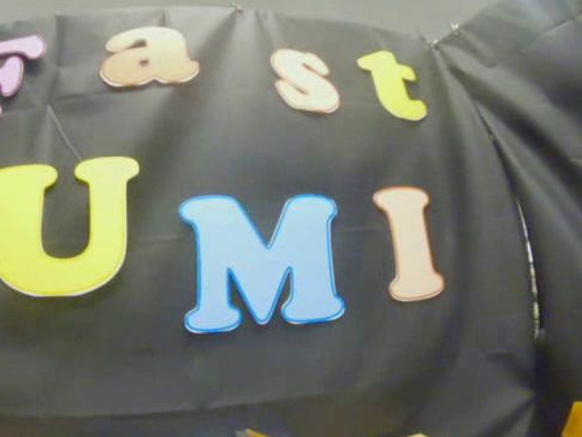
**From where this photo was taken, how far away is the spot at [402, 285]?**
Maybe 38.4 inches.

**From where this photo was taken, how far away is the spot at [296, 364]?**
Maybe 31.8 inches.

**From where this photo was taken, how far away is the spot at [102, 395]?**
Maybe 25.0 inches.

**From where this photo was taken, how far away is the spot at [243, 291]?**
Maybe 32.1 inches.

**From where this photo was taken, how far away is the spot at [337, 201]?**
Maybe 39.2 inches.

**From where this photo was taken, how far away is the spot at [25, 288]?**
Maybe 24.8 inches.

**Camera distance of the spot at [34, 166]?**
28.8 inches, roughly.

